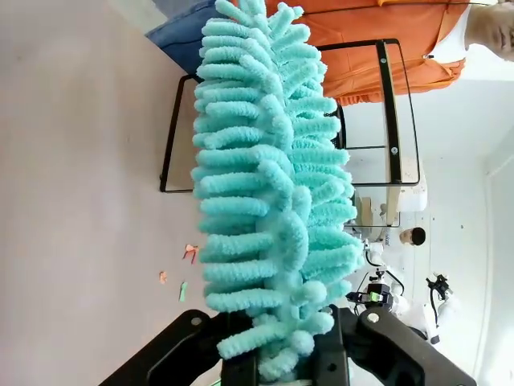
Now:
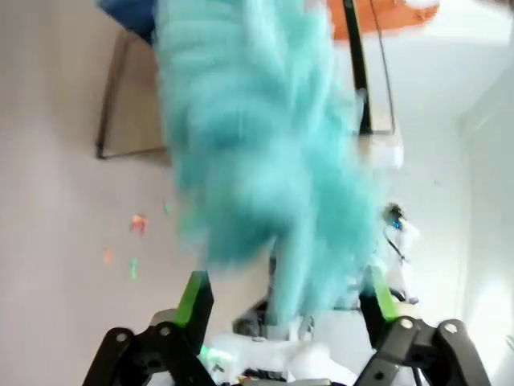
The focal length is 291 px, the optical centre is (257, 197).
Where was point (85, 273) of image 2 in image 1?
[142, 291]
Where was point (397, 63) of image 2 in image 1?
[424, 106]
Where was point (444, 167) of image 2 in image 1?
[469, 209]
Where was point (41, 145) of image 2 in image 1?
[114, 175]
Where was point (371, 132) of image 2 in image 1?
[401, 181]
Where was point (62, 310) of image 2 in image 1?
[118, 323]
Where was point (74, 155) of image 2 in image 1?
[141, 187]
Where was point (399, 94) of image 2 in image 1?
[426, 137]
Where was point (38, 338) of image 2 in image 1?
[94, 345]
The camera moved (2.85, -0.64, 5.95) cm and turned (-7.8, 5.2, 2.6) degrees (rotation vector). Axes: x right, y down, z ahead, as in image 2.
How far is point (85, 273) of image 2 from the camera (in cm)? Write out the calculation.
Same point in image 1: (142, 291)
Lens distortion: too large to triangulate
Estimated depth ≈ 32.8 cm
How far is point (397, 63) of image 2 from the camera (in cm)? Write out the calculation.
Same point in image 1: (424, 106)
Lens distortion: too large to triangulate
Estimated depth ≈ 287.2 cm
